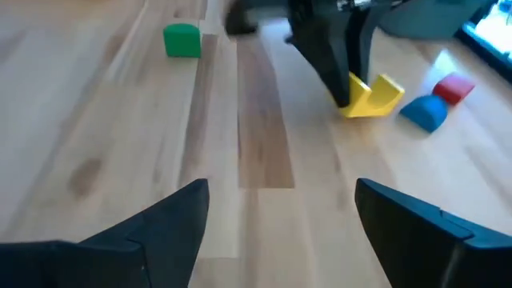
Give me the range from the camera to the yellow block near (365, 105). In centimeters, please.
around 23.9 cm
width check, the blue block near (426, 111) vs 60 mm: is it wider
no
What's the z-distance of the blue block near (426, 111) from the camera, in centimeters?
around 26.0 cm
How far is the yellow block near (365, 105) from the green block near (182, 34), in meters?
around 0.200 m
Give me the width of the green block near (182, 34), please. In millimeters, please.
around 38 mm
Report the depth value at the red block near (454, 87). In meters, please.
around 0.289 m
